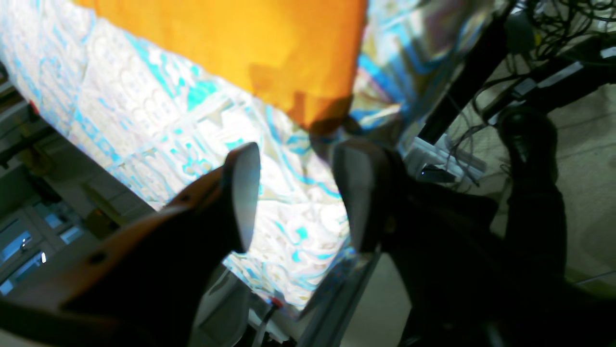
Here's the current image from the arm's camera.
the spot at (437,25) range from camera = 8.5 cm
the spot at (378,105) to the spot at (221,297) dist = 245.6 cm
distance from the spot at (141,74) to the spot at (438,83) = 22.5 cm
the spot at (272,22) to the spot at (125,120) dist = 27.0 cm
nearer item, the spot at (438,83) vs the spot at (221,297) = the spot at (438,83)
